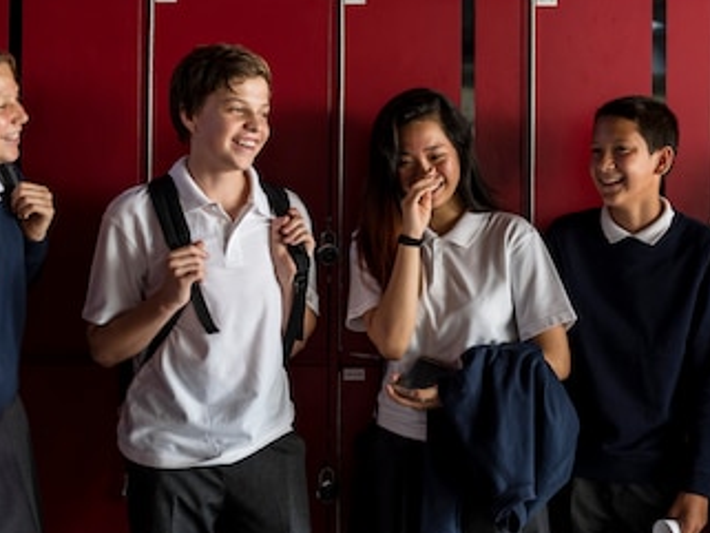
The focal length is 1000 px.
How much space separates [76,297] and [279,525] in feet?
2.56

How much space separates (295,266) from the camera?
87.3 inches

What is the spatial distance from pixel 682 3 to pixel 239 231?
4.11 feet

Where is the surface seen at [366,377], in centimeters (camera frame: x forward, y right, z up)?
(250, 3, -27)

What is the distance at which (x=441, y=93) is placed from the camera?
235cm

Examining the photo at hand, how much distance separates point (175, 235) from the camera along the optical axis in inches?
83.3

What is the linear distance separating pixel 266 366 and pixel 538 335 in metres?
0.59

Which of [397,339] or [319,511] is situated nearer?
[397,339]

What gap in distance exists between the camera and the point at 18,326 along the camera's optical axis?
2.22 meters

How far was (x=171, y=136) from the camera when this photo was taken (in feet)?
8.20

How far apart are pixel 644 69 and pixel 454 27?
0.49m

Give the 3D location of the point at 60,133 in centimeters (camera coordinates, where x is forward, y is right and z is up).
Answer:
(249, -73, 33)

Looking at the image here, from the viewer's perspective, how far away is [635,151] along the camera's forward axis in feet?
7.34

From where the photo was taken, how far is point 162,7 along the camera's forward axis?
8.11ft

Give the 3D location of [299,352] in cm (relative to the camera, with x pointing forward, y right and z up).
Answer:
(249, -14, -21)

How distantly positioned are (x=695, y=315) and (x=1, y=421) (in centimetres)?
154

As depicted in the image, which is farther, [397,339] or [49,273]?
[49,273]

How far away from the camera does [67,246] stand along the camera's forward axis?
8.21 ft

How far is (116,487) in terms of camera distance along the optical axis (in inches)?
100

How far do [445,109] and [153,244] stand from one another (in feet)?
2.34
